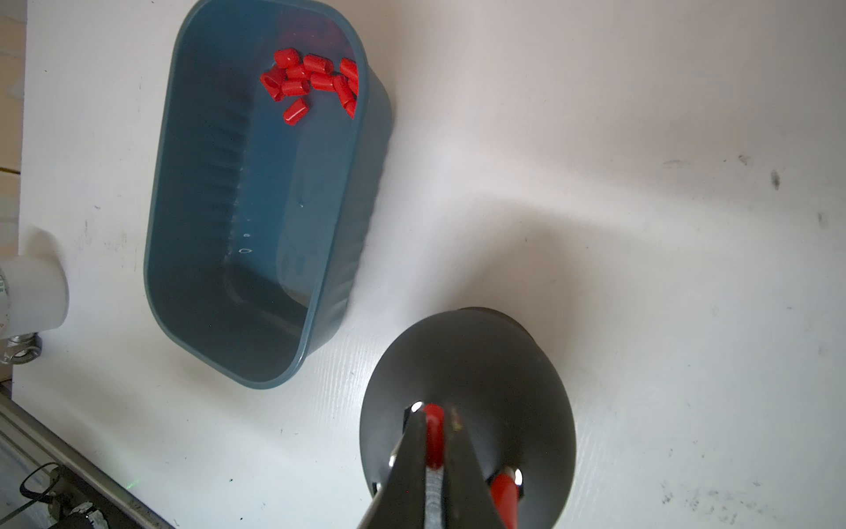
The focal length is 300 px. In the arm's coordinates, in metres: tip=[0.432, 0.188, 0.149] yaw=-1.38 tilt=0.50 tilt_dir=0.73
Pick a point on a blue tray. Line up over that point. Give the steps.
Blue tray: pixel (265, 190)
Going straight down, the gripper lands at: (459, 368)
Gap right in the picture ≈ -0.206 m
Gap up in the picture ≈ 0.105 m
Picture right, in the arm's axes = (cos(yaw), sin(yaw)) = (cos(-1.38), sin(-1.38)) = (0.190, -0.982)
Picture up, in the arm's axes = (-sin(yaw), cos(yaw)) = (0.982, 0.190)
Move = gap right × picture right + gap up × picture up = -0.206 × (0.190, -0.982) + 0.105 × (0.982, 0.190) = (0.064, 0.222) m
New position = tip + move = (0.432, 0.188) + (0.064, 0.222) = (0.496, 0.410) m
Length of the move = √(0.064² + 0.222²) = 0.231 m
Lined up before moving (within 0.02 m)? 0.231 ≥ 0.02, so no
